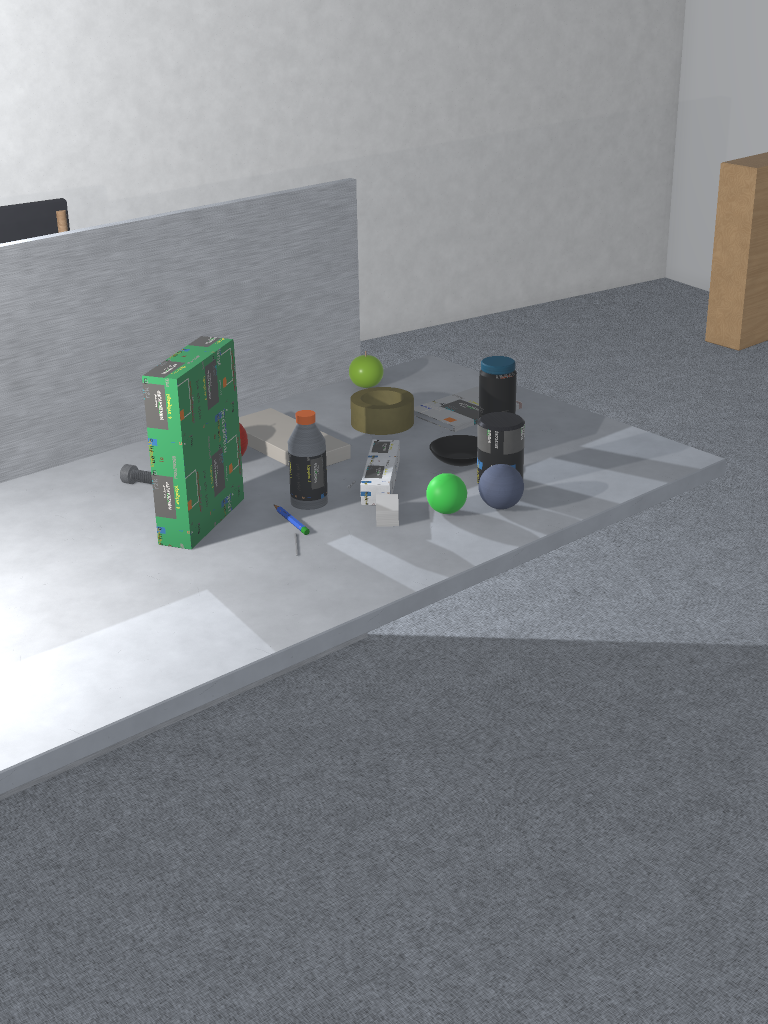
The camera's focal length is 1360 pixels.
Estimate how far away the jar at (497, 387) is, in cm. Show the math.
Real span ≈ 6.0 cm
Endpoints: (479, 387), (515, 387)
Apparent span = 515 − 479 = 36 px
Depth = focal length × real span ÷ apparent span = 1360 × 6.0 ÷ 36 = 226.7 cm
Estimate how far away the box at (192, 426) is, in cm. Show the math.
Real span ≈ 28.7 cm
Endpoints: (187, 345), (200, 540)
Apparent span = √((200 − 187)² + (540 − 345)²) = 195 px
Depth = focal length × real span ÷ apparent span = 1360 × 28.7 ÷ 195 = 200.2 cm
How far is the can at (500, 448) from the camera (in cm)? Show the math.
Real span ≈ 7.2 cm
Endpoints: (477, 448), (523, 448)
Apparent span = 523 − 477 = 46 px
Depth = focal length × real span ÷ apparent span = 1360 × 7.2 ÷ 46 = 212.9 cm
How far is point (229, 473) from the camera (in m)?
2.08
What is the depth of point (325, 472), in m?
2.10
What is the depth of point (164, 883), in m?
2.48
